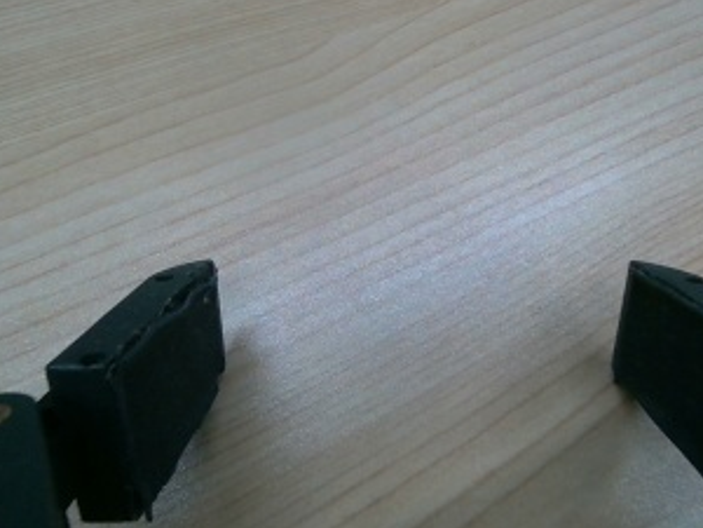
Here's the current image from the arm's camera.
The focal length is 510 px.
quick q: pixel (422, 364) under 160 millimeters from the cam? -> Yep
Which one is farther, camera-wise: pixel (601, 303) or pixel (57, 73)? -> Pixel (57, 73)
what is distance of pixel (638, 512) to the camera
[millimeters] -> Approx. 88 millimeters
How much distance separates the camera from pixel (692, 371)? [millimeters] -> Approx. 70 millimeters
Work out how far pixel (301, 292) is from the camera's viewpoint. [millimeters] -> Approx. 110 millimeters
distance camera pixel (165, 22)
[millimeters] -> Approx. 153 millimeters
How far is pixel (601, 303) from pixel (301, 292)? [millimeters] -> Approx. 64 millimeters
